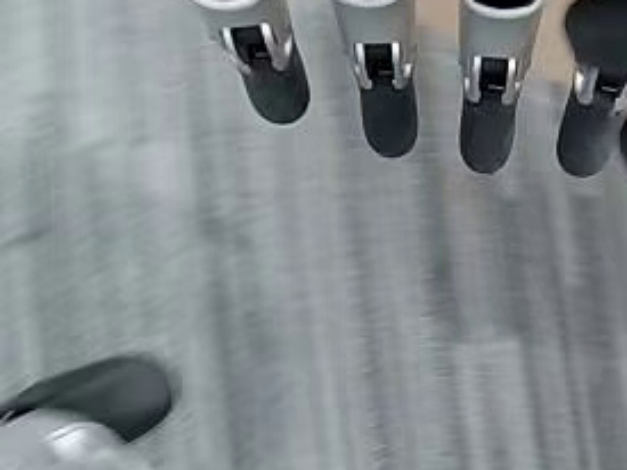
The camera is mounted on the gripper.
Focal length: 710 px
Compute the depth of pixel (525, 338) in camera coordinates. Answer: 67.1 cm
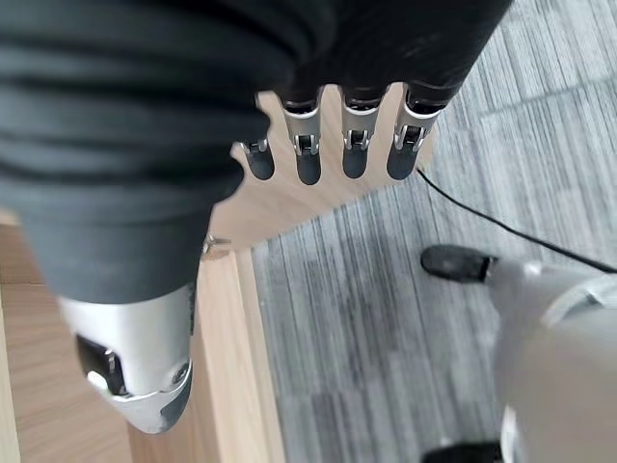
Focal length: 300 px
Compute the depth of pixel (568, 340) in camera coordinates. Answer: 21.8 cm
